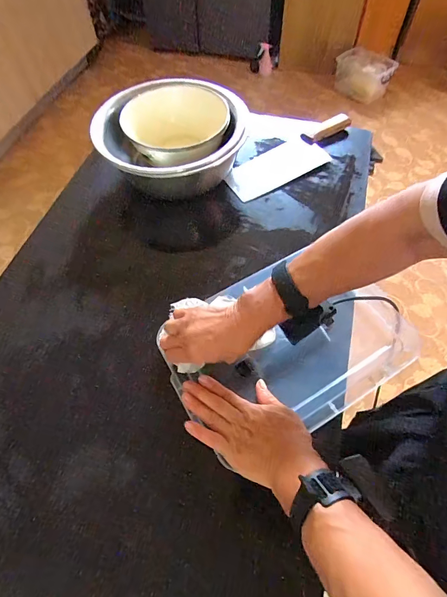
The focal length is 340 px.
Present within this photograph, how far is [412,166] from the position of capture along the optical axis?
5.817 feet

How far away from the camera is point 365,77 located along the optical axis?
201.3 centimetres

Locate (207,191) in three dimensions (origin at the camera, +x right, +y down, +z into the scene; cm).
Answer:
(-3.0, -20.2, 65.6)

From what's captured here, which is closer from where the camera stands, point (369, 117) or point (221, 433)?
point (221, 433)

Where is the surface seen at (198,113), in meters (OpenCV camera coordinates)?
(-0.051, -0.375, 0.705)

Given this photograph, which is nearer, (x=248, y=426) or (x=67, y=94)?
(x=248, y=426)

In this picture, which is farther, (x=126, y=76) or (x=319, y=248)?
(x=126, y=76)

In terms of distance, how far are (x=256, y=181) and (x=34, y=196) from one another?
1.464 metres

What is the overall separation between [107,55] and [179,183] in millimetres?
1914

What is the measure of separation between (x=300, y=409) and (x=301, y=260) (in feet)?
0.696

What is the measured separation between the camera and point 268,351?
0.502 metres

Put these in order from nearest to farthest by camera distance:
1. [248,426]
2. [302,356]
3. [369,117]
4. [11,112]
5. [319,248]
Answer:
[319,248] → [248,426] → [302,356] → [11,112] → [369,117]

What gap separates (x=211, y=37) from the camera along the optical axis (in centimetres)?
212.4

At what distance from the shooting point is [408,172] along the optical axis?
1.778 m

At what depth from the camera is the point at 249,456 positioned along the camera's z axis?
1.313ft

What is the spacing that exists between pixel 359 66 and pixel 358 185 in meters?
1.831

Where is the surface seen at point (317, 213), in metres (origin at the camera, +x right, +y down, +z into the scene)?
(0.175, -0.158, 0.644)

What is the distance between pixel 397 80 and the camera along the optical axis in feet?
6.566

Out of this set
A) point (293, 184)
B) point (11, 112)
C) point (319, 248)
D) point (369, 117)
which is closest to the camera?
point (319, 248)

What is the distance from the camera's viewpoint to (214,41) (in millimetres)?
2156

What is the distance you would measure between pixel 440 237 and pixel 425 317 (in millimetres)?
1205

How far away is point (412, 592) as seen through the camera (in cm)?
23.4

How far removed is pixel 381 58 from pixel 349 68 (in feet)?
0.625
